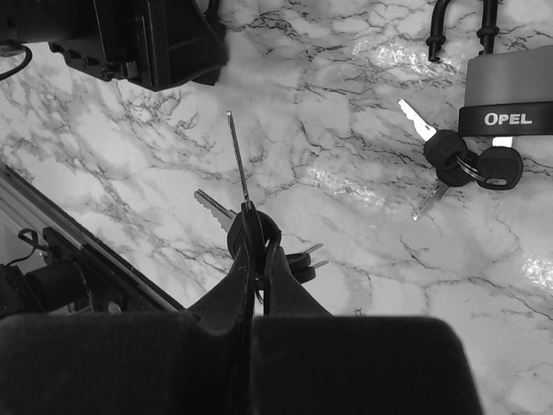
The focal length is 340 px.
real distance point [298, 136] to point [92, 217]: 13.1 inches
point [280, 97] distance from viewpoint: 10.2 inches
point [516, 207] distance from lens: 7.8 inches
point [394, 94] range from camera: 8.5 inches
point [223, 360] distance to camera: 1.9 inches
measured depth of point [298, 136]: 10.3 inches
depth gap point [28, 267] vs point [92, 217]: 5.0 inches
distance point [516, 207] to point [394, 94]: 3.9 inches
